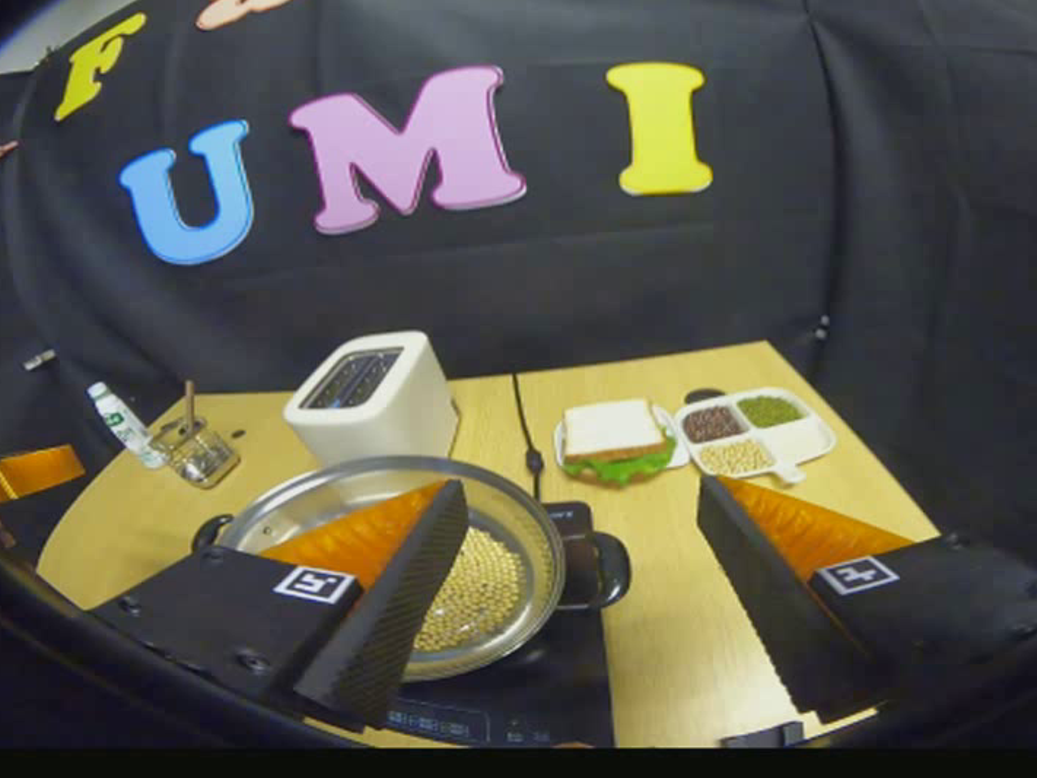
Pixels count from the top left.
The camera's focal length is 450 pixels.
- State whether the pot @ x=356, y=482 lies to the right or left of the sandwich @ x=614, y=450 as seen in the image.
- left
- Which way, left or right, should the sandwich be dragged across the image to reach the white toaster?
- left
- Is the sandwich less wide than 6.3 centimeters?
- no
